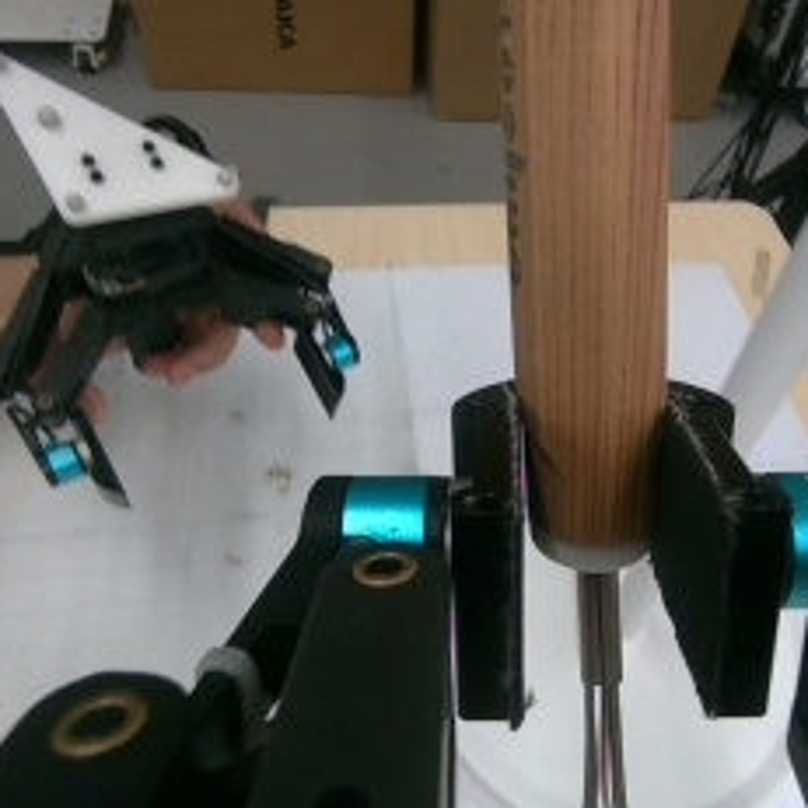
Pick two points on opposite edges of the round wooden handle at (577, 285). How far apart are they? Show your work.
Physical span ~ 1.8 cm
Endpoints: (515, 285), (666, 285)
Span in pixels = 666 - 515 = 151 px
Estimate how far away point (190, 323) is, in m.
0.382
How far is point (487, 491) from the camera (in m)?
0.077
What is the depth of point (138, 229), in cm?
30.0
